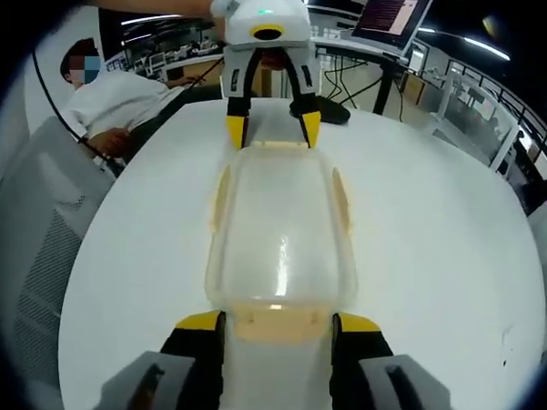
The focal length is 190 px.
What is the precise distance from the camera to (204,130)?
0.274m

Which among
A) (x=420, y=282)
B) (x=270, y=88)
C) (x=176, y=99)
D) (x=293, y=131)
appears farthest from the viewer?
(x=270, y=88)

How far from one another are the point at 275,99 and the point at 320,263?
34.0 cm

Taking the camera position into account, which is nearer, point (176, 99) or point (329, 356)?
point (329, 356)

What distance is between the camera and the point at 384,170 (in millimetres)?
221

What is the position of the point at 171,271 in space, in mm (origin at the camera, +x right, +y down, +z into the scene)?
(-85, 54, 136)

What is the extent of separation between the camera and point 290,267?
0.461 ft

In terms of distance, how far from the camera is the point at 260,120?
0.288 metres

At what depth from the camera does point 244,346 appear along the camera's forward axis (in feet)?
0.339

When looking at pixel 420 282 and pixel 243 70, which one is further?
pixel 243 70

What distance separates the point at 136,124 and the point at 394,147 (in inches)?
30.05

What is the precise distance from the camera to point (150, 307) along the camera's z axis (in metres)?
0.115

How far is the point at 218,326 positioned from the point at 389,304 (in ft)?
0.427

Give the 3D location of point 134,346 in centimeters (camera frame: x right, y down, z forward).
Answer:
(-11.4, 11.2, 9.1)

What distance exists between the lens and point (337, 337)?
0.074m

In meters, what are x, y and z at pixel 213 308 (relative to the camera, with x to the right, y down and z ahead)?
(-0.044, 0.075, 0.120)

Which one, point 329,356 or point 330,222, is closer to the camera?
point 329,356

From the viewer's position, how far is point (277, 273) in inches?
5.42

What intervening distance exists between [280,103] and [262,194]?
0.246m

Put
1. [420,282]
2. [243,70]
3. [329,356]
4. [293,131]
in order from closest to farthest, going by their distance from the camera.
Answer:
[329,356]
[420,282]
[243,70]
[293,131]

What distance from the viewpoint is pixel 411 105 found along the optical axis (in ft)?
9.401

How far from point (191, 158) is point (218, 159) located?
0.040 metres

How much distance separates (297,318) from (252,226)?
85mm
